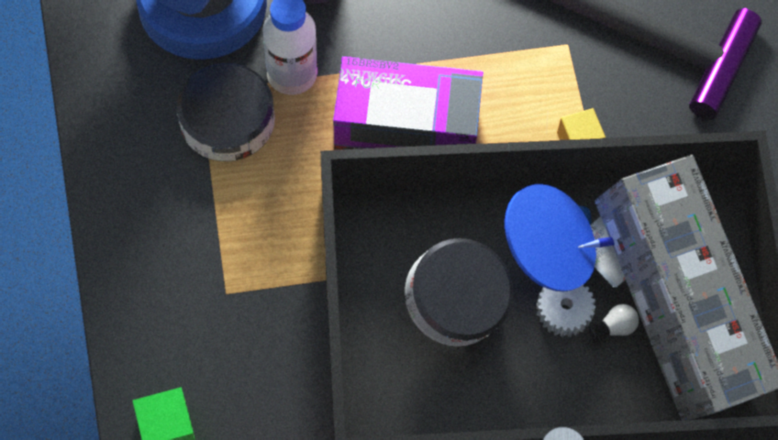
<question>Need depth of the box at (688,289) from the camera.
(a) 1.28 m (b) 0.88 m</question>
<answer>a</answer>
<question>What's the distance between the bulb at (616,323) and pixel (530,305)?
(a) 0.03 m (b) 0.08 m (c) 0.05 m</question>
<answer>b</answer>
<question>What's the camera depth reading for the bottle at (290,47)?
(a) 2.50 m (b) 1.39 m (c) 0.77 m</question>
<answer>b</answer>
